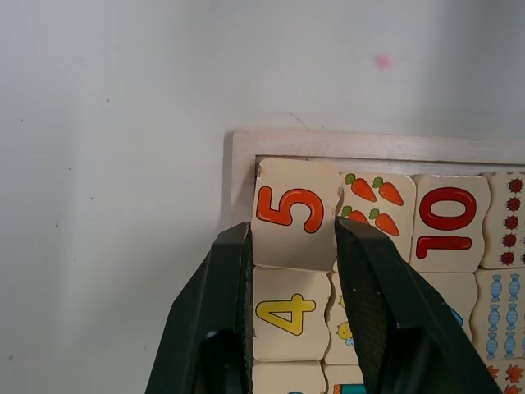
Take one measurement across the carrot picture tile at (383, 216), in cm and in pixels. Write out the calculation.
True span ≈ 2.6 cm
Endpoints: (339, 213), (412, 218)
Apparent span = √((412 − 339)² + (218 − 213)²) = 73 px
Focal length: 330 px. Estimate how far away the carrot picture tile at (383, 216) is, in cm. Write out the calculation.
Depth = focal length × true span ÷ apparent span = 330 × 2.6 ÷ 73 = 11.8 cm
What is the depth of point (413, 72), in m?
0.113
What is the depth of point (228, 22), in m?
0.108
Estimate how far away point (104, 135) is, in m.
0.111
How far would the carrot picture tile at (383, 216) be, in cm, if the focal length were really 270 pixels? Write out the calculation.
Depth = focal length × true span ÷ apparent span = 270 × 2.6 ÷ 73 = 9.6 cm
